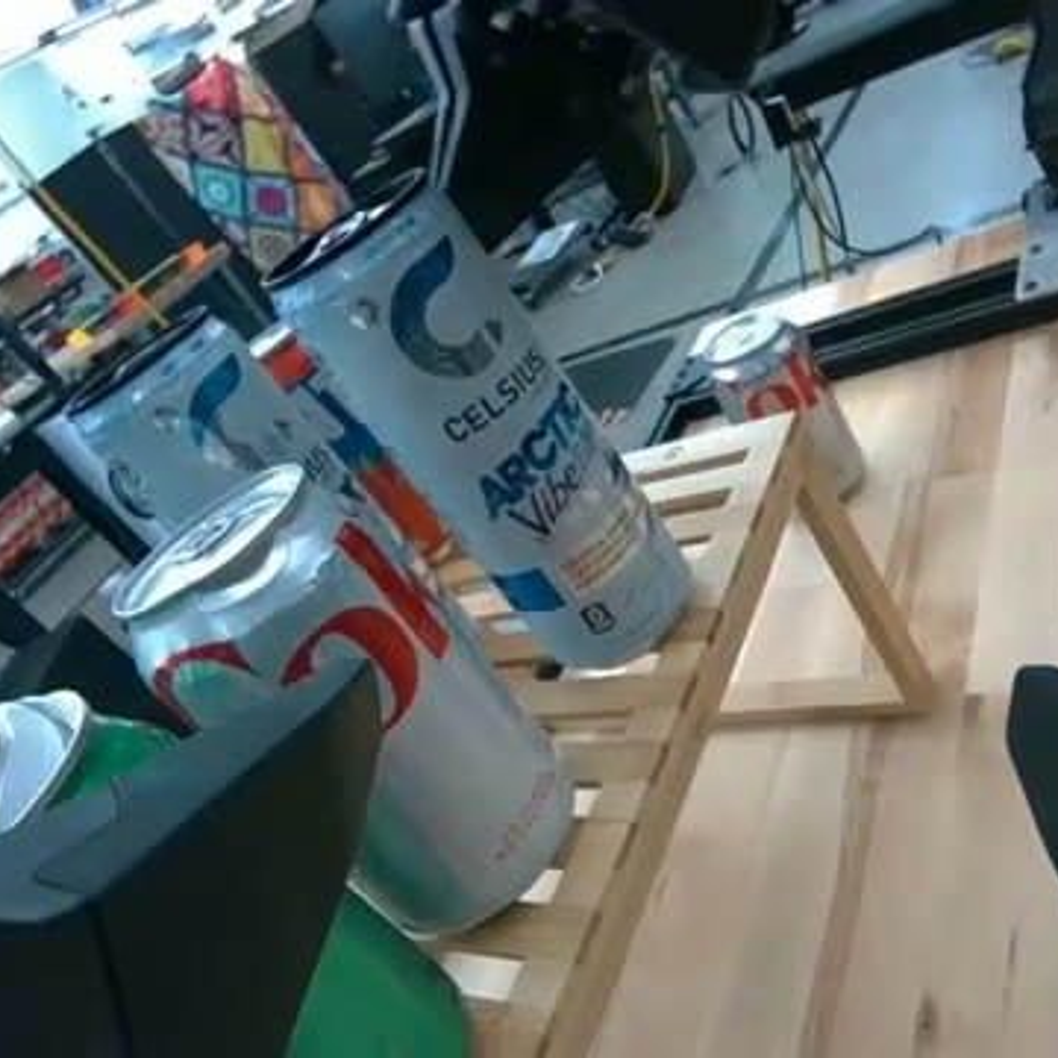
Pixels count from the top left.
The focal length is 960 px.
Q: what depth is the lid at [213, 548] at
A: Around 22.0 centimetres.
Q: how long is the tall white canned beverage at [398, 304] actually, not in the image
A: Around 14.5 centimetres.
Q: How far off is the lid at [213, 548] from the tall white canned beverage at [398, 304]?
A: Around 7.2 centimetres.
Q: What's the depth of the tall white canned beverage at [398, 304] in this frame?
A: Around 22.9 centimetres.
